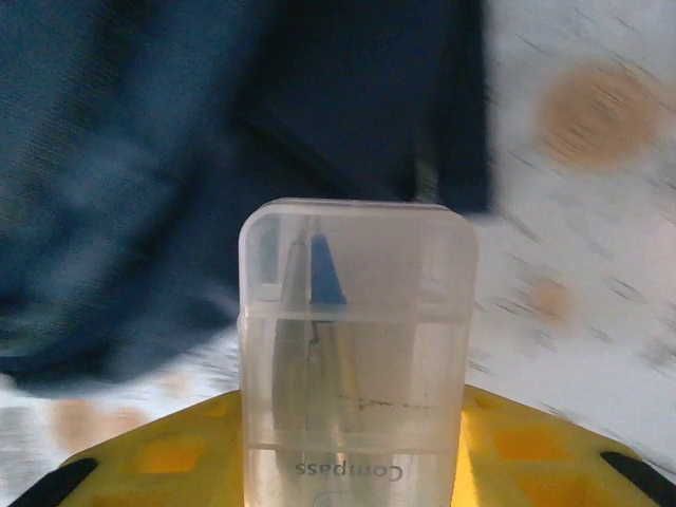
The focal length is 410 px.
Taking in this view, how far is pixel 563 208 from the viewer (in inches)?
5.79

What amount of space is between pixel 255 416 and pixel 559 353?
0.118 metres

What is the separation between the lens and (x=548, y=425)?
2.81 inches

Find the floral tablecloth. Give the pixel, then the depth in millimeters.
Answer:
(592, 190), 144 millimeters

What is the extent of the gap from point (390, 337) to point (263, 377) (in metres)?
0.024

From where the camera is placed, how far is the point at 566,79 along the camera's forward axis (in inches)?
5.77

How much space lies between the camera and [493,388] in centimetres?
15.5

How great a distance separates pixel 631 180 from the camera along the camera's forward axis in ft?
0.460

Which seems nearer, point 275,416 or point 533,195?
point 275,416

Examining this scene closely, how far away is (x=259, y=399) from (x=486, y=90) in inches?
5.45

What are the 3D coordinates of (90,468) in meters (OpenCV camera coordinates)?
(-0.038, 0.032, 0.061)

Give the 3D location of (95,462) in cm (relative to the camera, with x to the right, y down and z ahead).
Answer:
(-3.8, 3.2, 6.3)

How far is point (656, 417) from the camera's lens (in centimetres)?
13.7

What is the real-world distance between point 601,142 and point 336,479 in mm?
140

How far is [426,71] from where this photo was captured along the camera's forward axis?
0.529 feet

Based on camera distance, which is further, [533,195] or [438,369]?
[533,195]

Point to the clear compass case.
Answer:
(357, 359)

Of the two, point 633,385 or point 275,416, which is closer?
point 275,416

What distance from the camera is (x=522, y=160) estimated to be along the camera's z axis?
0.152 metres
